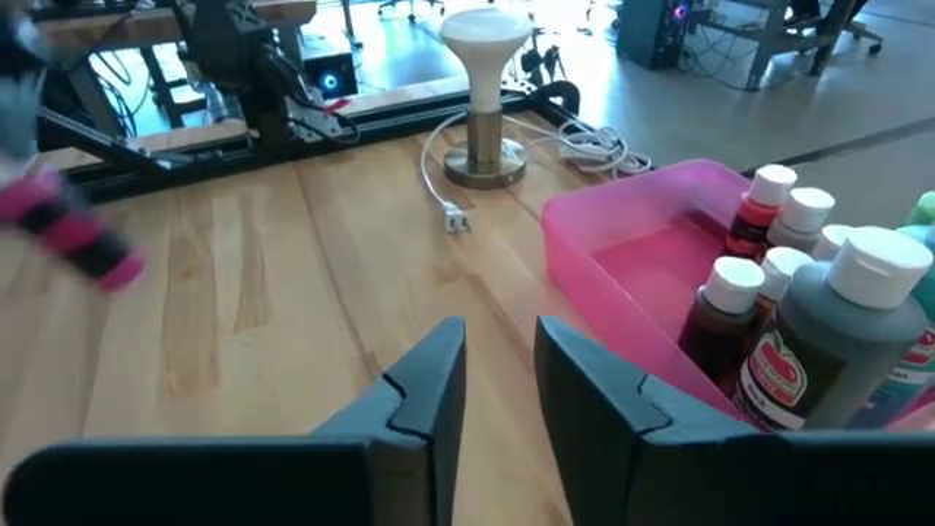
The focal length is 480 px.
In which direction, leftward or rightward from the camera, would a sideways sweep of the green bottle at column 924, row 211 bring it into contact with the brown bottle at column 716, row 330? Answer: Leftward
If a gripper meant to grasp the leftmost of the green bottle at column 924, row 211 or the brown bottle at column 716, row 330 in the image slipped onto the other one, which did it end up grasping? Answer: The green bottle
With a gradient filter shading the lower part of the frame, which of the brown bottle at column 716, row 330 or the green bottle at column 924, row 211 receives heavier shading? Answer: The brown bottle
